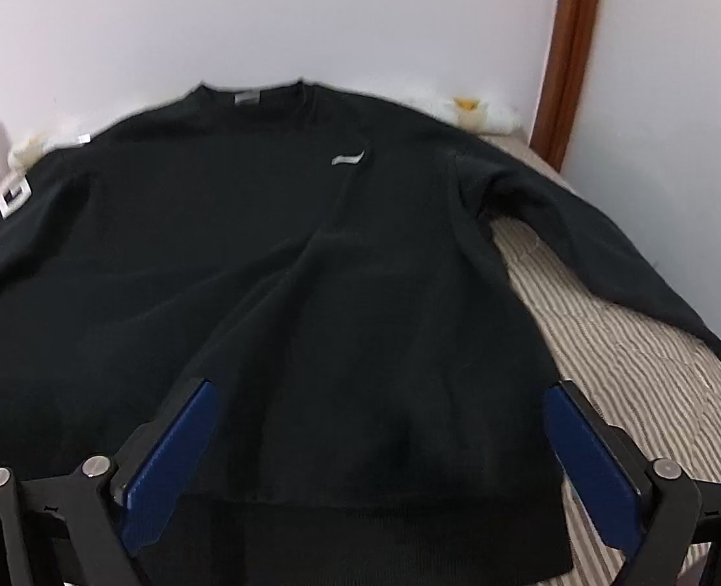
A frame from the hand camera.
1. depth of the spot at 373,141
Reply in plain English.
Looking through the camera, the spot at 373,141 is about 19.3 inches away.
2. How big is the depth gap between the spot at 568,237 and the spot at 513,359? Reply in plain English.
The distance from the camera to the spot at 568,237 exceeds that to the spot at 513,359 by 4.5 inches.
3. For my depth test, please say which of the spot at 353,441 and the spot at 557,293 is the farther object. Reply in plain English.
Looking at the spot at 353,441 and the spot at 557,293, the one further back is the spot at 557,293.
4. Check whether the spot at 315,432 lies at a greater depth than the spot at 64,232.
No
